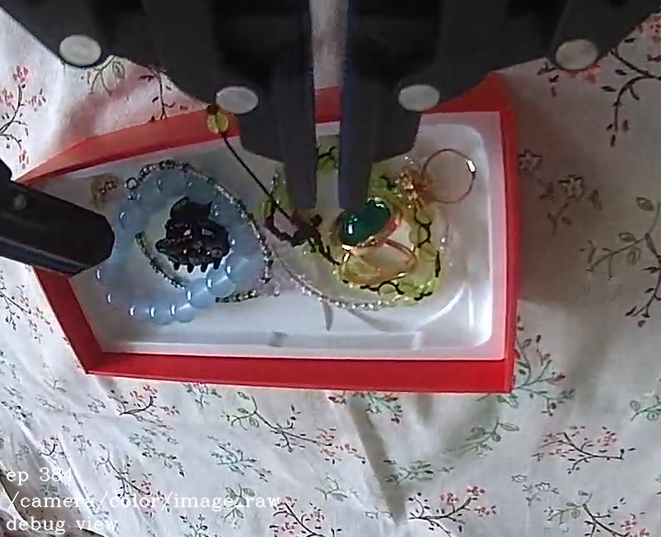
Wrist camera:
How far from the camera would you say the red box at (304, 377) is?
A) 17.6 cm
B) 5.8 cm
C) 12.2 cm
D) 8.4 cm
A
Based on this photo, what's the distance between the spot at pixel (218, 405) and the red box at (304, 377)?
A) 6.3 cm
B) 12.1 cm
B
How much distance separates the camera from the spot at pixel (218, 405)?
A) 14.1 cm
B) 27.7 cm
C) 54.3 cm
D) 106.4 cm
B
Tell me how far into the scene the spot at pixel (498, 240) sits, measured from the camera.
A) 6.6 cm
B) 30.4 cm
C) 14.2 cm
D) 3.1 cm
C
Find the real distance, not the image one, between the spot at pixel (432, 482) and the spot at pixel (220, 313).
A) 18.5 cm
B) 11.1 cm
A
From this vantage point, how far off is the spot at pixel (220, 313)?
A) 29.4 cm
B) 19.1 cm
B
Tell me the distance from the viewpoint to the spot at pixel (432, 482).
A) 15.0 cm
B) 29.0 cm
B
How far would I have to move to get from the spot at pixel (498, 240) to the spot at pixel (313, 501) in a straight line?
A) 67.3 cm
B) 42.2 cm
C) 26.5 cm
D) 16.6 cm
C
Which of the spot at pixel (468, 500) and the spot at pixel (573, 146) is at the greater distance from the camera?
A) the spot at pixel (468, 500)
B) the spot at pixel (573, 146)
A
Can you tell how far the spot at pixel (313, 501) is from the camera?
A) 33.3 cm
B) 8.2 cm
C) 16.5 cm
A
